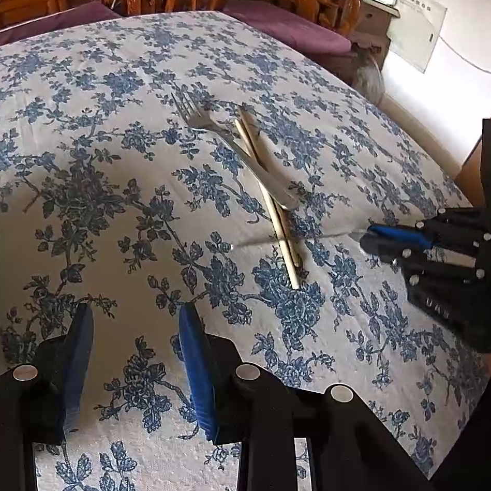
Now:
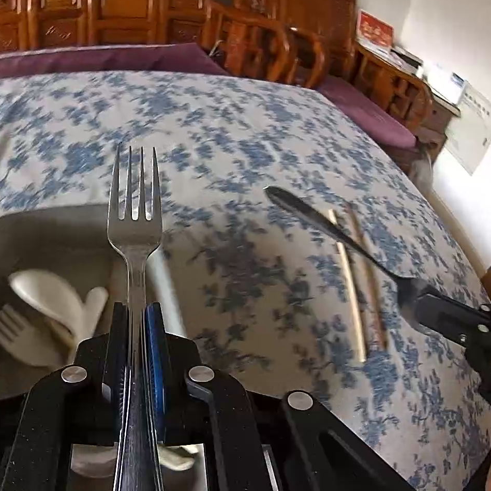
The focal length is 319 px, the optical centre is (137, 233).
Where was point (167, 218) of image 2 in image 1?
[8, 172]
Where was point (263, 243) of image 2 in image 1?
[116, 170]
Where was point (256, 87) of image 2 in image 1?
[142, 21]
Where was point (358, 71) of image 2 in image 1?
out of view
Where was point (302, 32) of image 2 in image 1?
out of view
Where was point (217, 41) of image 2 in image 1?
out of view
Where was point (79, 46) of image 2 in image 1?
out of view
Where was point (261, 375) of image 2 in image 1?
[103, 320]
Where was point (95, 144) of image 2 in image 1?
out of view
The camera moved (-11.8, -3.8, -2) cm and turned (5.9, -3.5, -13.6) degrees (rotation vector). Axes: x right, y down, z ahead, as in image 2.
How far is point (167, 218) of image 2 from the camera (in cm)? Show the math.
In image 1: (8, 172)
Lens distortion: too large to triangulate
Estimated depth ≈ 30.9 cm
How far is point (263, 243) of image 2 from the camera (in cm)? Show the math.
In image 1: (116, 170)
Lens distortion: too large to triangulate
Estimated depth ≈ 29.9 cm
